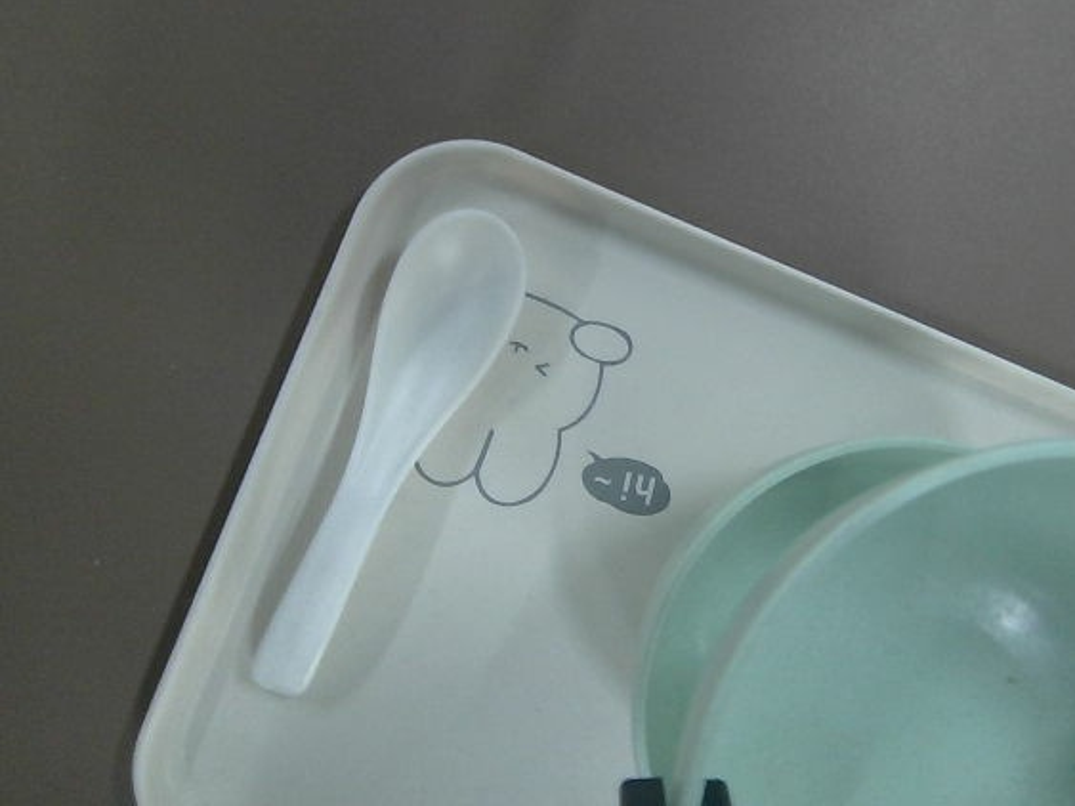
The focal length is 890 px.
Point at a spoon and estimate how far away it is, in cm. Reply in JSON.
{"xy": [455, 289], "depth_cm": 24.8}
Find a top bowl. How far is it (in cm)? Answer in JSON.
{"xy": [995, 633], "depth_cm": 19.5}
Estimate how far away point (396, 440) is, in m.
0.25
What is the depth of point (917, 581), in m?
0.19
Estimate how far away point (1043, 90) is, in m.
0.29
